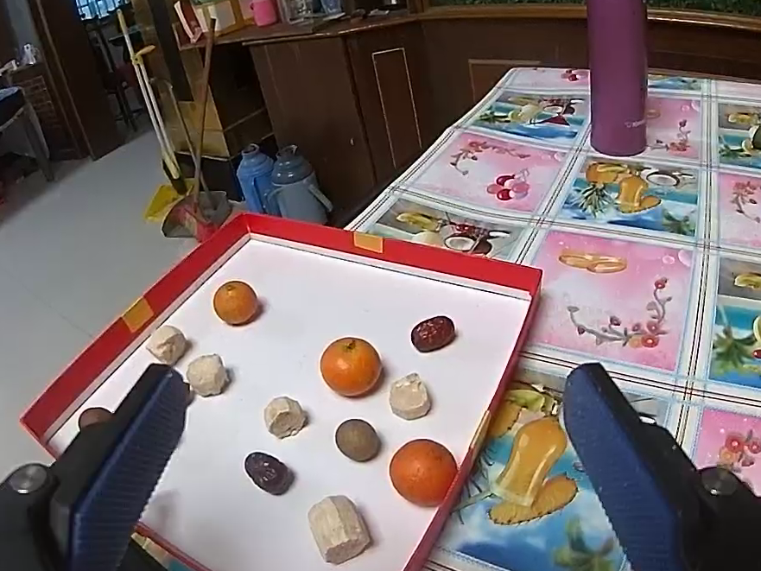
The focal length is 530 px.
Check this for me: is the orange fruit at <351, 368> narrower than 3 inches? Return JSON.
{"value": true}
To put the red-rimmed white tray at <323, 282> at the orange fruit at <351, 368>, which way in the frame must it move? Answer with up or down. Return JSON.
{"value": "down"}
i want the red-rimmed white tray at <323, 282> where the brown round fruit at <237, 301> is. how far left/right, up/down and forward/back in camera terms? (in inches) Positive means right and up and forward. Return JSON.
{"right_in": -2.3, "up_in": -0.4, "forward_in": -1.7}
